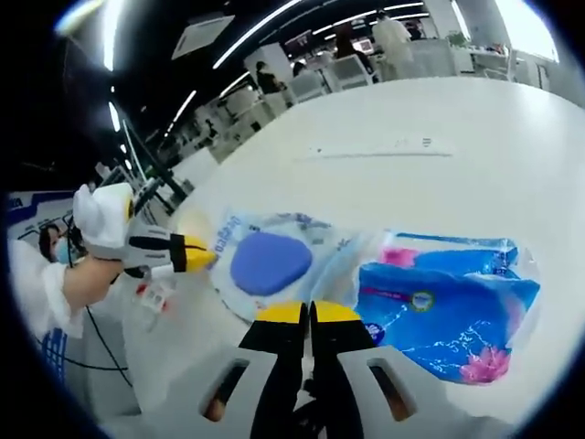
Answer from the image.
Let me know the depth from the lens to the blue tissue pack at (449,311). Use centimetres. 8.7 cm
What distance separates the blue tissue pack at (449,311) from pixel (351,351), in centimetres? 8.3 cm
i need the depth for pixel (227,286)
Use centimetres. 19.8 cm
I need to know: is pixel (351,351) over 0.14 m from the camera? nope
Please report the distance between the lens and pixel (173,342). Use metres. 0.176 m
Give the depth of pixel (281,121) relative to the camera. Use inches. 30.0 in
